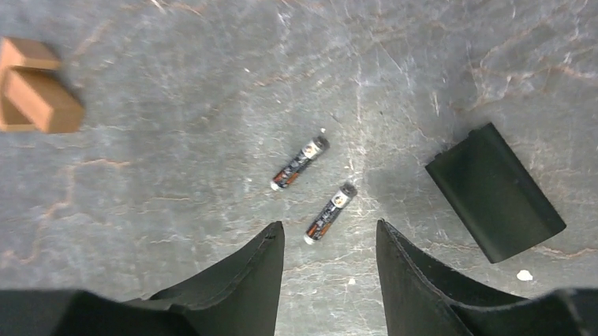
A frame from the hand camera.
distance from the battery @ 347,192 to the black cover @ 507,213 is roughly 3 inches
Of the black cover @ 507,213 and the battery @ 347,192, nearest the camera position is the black cover.
